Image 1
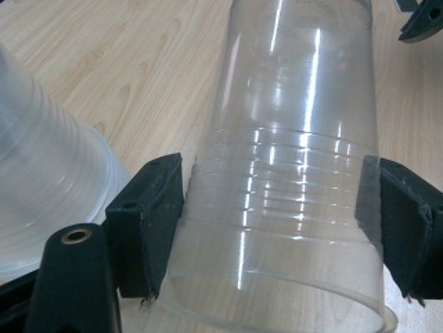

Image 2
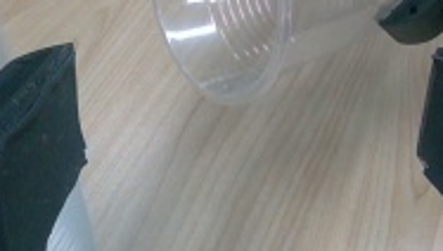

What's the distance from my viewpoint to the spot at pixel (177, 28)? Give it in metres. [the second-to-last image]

0.348 meters

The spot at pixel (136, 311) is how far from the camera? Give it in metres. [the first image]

0.186 meters

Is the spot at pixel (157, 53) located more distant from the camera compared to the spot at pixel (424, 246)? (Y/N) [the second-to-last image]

Y

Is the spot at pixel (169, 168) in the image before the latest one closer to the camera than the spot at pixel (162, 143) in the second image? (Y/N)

Y

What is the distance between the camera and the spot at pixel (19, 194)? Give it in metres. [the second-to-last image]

0.101 meters

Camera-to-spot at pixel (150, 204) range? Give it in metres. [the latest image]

0.260 meters

